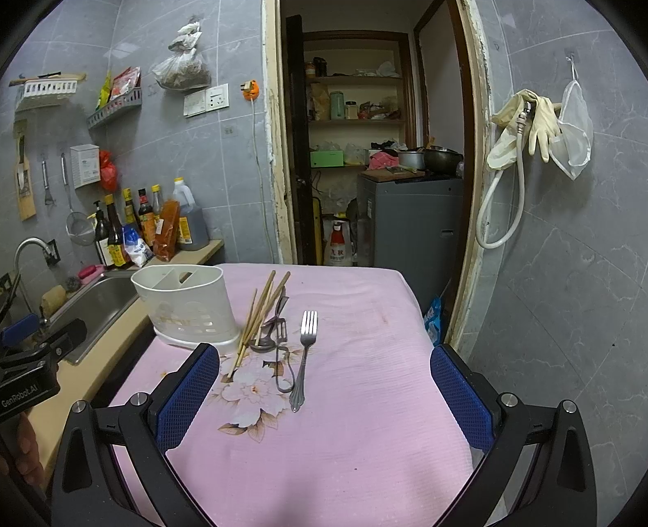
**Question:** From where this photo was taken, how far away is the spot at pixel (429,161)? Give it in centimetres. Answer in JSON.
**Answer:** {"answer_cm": 114.2}

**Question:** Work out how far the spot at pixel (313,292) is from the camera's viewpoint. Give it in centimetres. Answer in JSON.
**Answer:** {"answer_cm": 49.7}

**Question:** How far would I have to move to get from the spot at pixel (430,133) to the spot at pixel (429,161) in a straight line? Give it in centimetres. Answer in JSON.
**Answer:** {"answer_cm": 54.8}

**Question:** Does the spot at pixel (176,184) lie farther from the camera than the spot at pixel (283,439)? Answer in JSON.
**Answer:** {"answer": true}

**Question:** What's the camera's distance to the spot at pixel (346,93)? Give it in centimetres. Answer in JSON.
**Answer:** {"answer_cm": 169.2}

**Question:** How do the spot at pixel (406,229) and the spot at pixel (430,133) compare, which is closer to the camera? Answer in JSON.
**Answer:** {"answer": "spot at pixel (406,229)"}

